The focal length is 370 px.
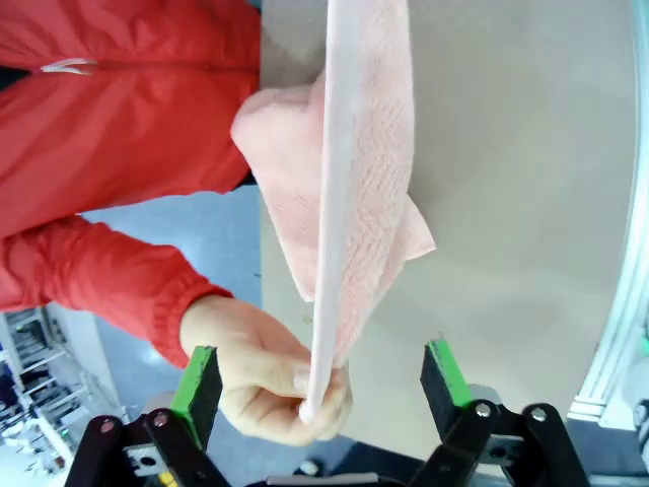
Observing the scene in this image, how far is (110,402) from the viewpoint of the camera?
344.5 centimetres

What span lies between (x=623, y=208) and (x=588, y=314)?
6.36 inches

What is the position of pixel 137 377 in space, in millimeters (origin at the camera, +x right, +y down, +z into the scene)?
(-1671, 1152, 2880)

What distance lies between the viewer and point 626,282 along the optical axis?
50.5 centimetres

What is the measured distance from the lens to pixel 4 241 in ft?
1.201

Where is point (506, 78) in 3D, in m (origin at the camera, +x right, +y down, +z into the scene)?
(0.247, -0.230, 0.418)

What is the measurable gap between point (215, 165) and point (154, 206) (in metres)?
1.831

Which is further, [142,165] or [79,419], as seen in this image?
[79,419]

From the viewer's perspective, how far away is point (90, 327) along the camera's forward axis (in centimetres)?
311.7

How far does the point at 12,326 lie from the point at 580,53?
18.054ft

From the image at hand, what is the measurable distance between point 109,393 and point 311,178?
4026 mm

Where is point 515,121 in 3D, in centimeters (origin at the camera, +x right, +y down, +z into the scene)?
(25.8, -17.2, 42.8)

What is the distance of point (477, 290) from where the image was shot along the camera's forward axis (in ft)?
1.683

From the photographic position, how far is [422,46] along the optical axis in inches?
18.00

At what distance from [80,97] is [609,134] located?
26.88 inches

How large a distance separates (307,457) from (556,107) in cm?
230.9

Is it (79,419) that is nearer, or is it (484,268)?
(484,268)

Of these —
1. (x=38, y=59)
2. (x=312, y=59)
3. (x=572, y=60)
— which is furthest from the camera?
(x=312, y=59)

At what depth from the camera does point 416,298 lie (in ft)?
1.846

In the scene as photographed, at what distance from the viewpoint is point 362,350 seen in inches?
24.96

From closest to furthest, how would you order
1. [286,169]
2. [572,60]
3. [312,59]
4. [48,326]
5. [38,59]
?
[38,59] → [572,60] → [312,59] → [286,169] → [48,326]

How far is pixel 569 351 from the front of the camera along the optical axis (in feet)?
1.518

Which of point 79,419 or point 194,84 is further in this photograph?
point 79,419
